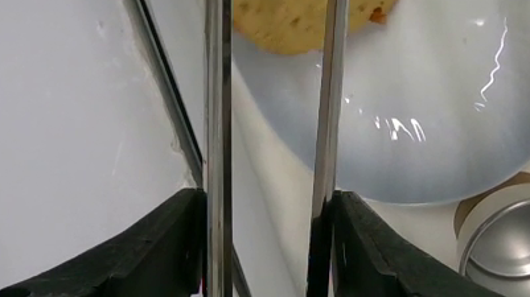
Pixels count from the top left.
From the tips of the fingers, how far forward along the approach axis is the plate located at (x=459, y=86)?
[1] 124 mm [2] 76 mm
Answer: 1
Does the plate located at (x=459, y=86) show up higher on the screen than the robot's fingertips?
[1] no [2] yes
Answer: 2
